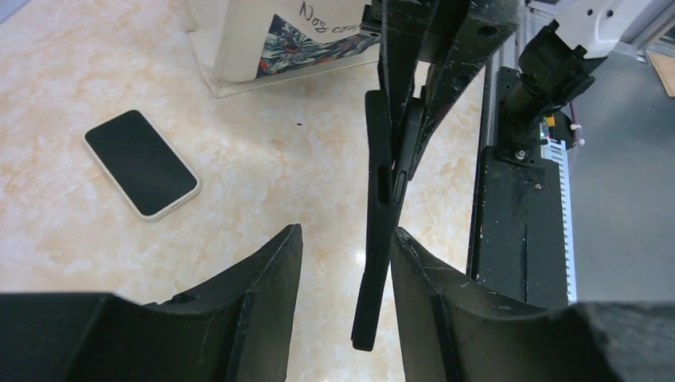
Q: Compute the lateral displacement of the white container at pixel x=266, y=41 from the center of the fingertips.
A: Approximately 9.2 centimetres left.
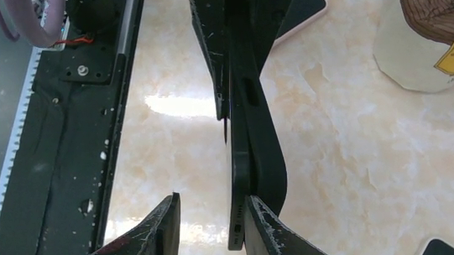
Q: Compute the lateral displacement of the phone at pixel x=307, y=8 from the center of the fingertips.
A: Approximately 12.1 centimetres right.
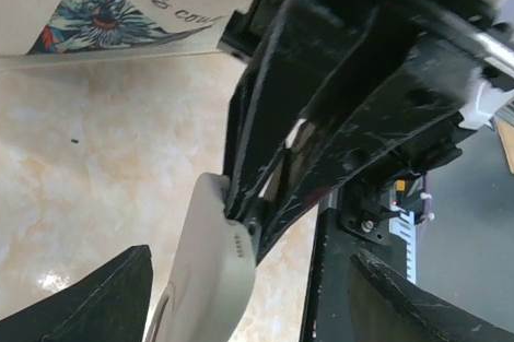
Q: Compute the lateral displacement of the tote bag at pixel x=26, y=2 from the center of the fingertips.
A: Approximately 16.3 centimetres left.
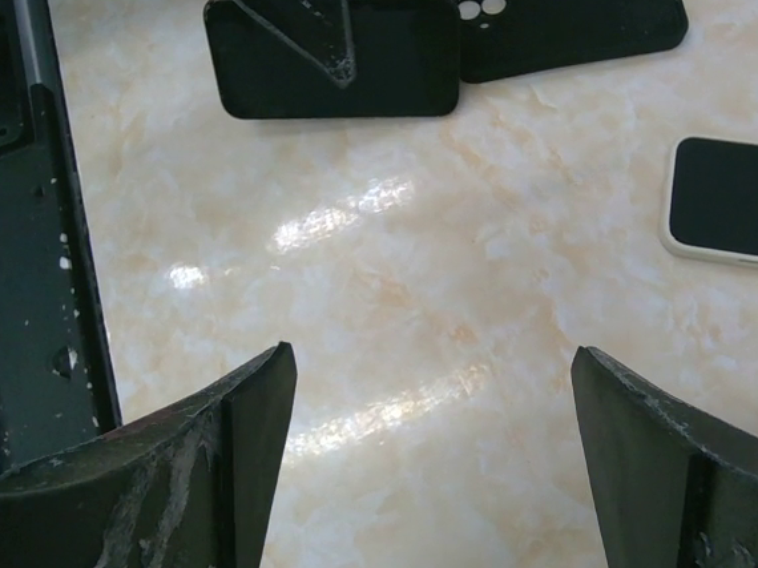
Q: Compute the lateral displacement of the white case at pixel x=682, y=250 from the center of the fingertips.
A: Approximately 13.7 centimetres right.
